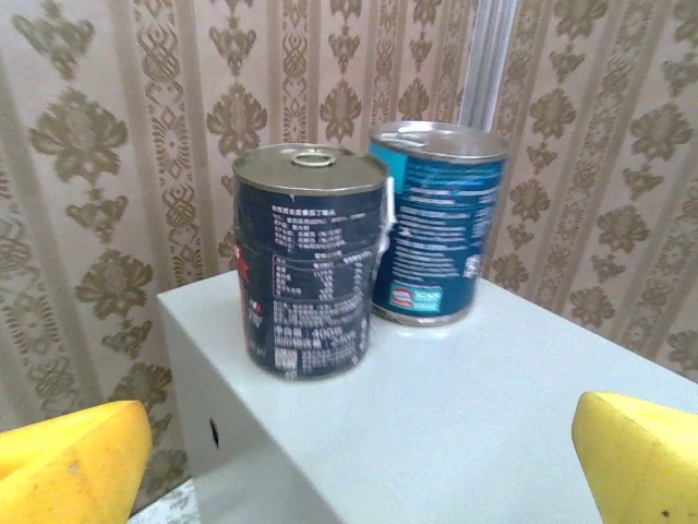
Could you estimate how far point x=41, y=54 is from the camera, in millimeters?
That's 298 mm.

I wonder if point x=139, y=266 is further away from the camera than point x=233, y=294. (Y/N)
Y

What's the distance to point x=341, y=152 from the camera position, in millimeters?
The depth is 224 mm.

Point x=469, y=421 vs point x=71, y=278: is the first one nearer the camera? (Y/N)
Y

